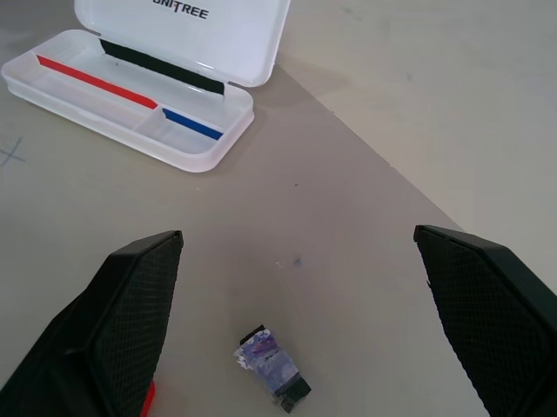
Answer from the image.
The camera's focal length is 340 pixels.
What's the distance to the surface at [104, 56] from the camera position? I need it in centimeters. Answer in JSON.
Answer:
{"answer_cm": 32.0}
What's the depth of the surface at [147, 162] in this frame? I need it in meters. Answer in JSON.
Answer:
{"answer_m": 0.253}
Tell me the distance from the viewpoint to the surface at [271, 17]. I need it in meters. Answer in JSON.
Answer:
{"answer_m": 0.268}
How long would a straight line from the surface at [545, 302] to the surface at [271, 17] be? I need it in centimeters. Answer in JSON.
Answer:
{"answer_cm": 27.1}
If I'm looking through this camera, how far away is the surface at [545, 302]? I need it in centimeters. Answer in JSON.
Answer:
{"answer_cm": 6.1}
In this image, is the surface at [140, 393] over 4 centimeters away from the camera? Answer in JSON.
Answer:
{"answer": true}
